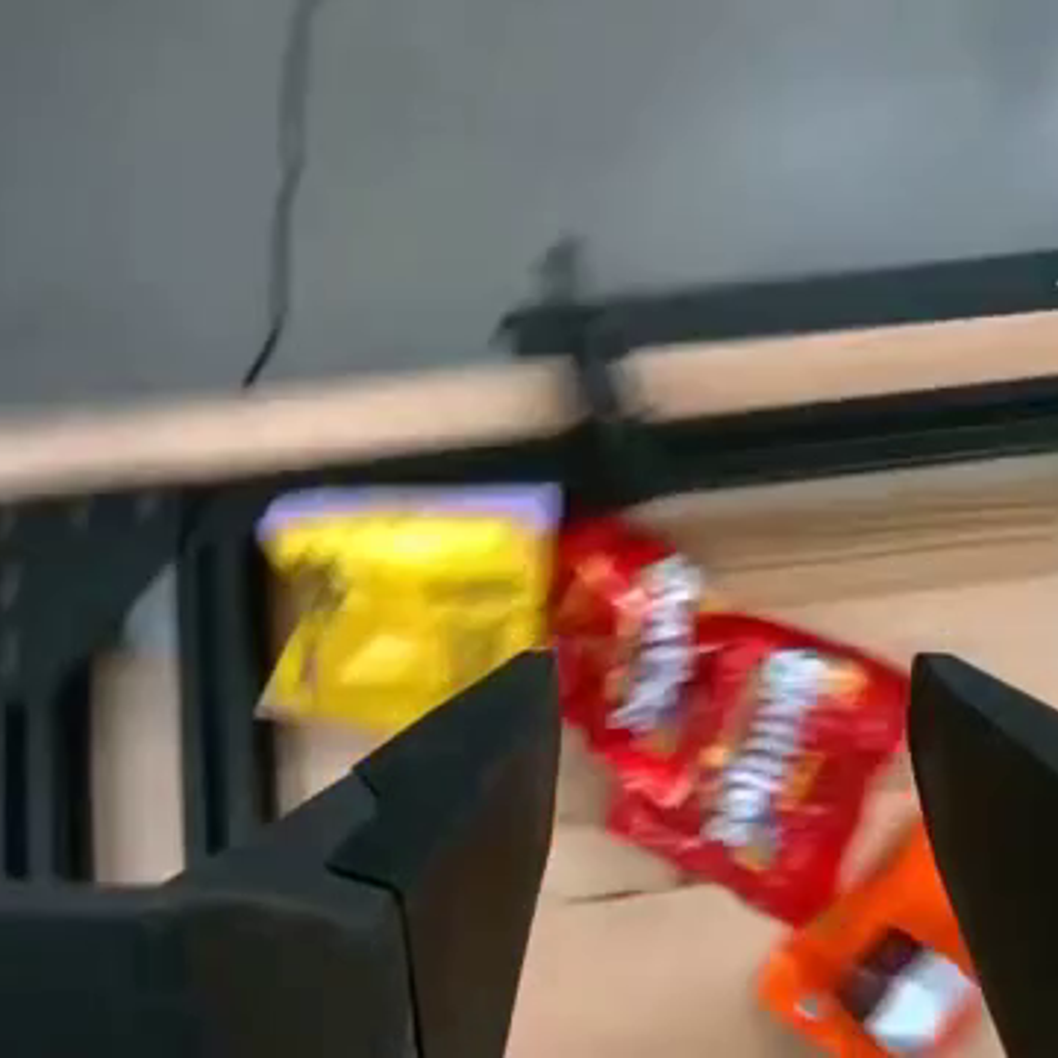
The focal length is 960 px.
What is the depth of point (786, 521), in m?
0.287
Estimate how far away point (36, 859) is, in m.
0.256
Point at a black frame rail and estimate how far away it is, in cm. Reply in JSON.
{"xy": [74, 548], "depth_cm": 26.5}
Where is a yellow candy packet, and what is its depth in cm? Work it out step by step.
Position in the image: (412, 568)
Endpoints: (296, 610), (546, 606)
Span in the image = √((546 - 296)² + (610 - 606)²) = 250 px
True span ≈ 7.1 cm
Distance = focal length × true span / span in the image = 960 × 7.1 / 250 = 27.3 cm
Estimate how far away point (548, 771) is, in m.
0.094
